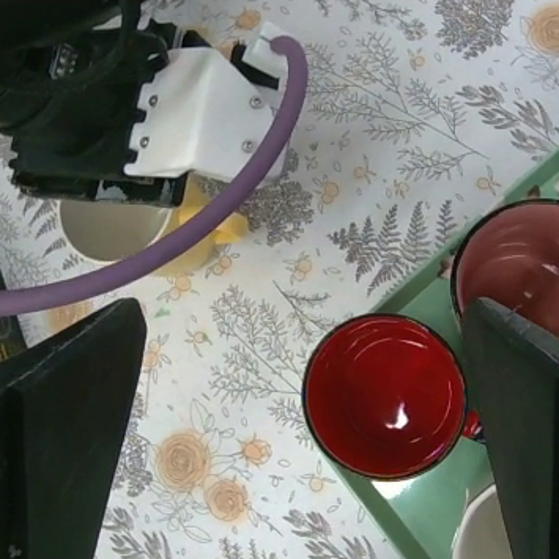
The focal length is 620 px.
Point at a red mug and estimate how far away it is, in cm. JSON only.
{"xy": [385, 386], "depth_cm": 37.7}
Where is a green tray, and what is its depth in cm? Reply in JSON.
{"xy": [416, 512], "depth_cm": 39.4}
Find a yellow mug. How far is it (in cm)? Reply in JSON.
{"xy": [107, 233], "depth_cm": 41.0}
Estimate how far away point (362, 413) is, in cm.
37.5
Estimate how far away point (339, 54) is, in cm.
48.1
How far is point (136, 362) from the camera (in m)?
0.145
